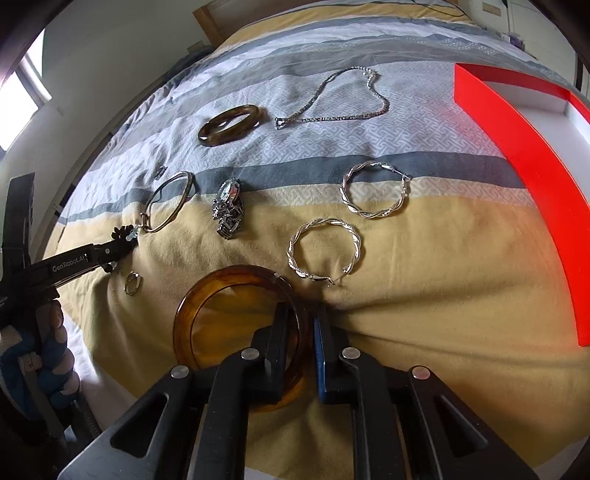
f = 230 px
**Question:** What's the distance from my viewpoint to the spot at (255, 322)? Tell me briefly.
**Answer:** Looks like 108 mm.

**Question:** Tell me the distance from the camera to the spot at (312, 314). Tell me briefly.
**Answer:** Somewhere near 100 mm.

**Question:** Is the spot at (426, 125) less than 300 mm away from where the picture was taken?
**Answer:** yes

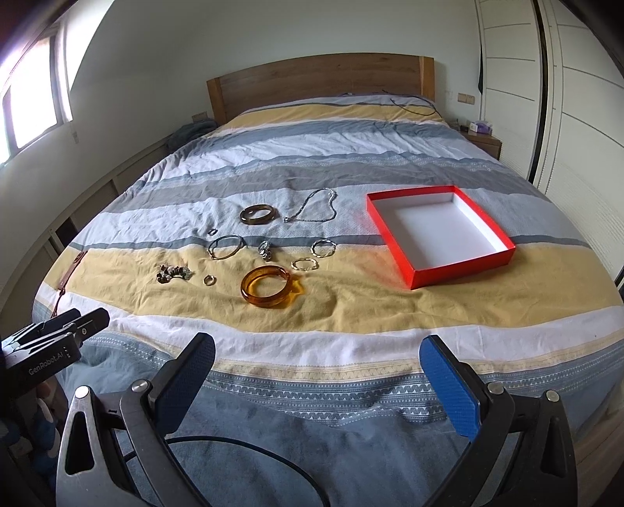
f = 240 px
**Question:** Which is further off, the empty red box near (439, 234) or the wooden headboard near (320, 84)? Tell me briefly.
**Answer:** It would be the wooden headboard.

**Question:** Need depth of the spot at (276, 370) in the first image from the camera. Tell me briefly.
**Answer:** Estimated at 69 mm.

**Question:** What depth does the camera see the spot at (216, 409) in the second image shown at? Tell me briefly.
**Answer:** Maybe 200 mm.

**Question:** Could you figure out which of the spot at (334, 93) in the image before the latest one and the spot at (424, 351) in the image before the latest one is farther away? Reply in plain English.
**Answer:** The spot at (334, 93) in the image before the latest one.

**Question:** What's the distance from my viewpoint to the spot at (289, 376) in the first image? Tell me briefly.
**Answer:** About 84 mm from the camera.

